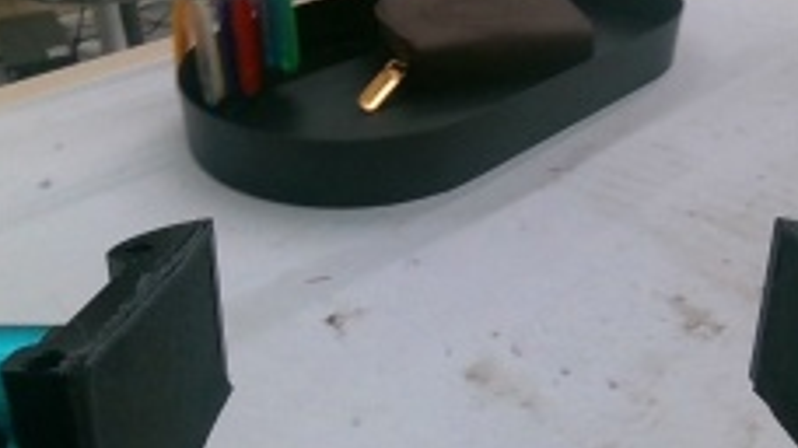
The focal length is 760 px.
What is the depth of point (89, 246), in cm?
27.8
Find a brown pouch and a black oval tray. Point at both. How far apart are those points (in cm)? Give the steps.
Brown pouch: pixel (488, 29), depth ≈ 38.4 cm
Black oval tray: pixel (285, 145), depth ≈ 28.4 cm
Difference across the image ≈ 11.2 cm
Depth difference = 38.4 − 28.4 = 10.0 cm
Straight-line distance = √(difference across the image² + depth difference²) = √(11.2² + 10.0²) = 15.0 cm
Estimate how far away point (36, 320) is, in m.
0.245
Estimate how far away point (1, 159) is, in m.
0.331
